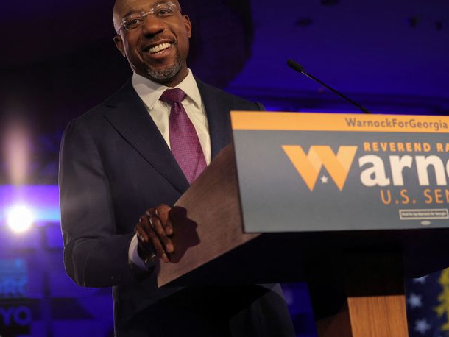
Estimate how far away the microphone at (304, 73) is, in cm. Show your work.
Opposite edges: (286, 60), (367, 113)
Real size across the view ≈ 18.9 cm
Size in the image = √((367 − 286)² + (113 − 60)²) = 97 px
Focal length ≈ 1590 px
Depth = focal length × real size ÷ size in the image = 1590 × 18.9 ÷ 97 = 309.8 cm
